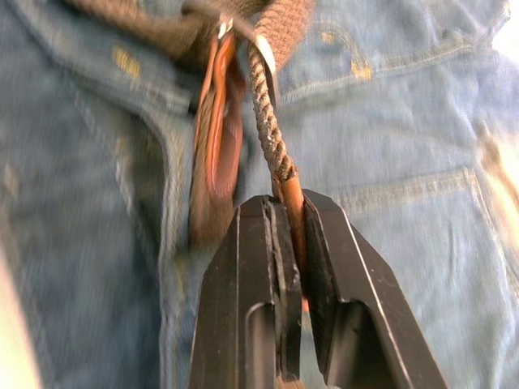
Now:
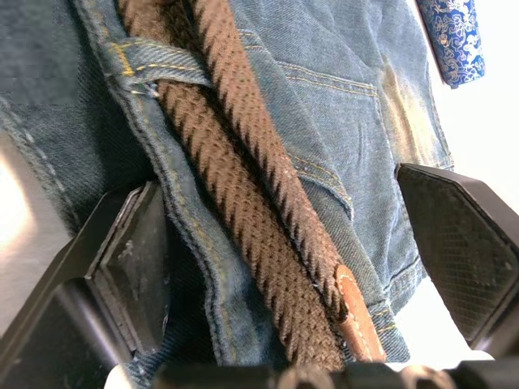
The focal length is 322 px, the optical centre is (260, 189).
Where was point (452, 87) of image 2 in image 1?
out of view
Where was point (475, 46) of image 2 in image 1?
out of view
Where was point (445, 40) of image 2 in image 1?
out of view
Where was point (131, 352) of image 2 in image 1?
on the gripper
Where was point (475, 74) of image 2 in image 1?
out of view
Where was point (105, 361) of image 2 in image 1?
on the gripper
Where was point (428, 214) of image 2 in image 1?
on the gripper
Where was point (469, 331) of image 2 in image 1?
on the gripper
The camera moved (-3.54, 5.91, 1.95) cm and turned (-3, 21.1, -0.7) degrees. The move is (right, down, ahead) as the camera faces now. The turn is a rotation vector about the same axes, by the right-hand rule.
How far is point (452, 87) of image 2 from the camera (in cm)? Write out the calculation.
Same point in image 1: out of view, so can't triangulate
Depth ~ 53.7 cm
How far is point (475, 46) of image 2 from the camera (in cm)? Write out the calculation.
Same point in image 1: out of view, so can't triangulate
Depth ~ 50.4 cm
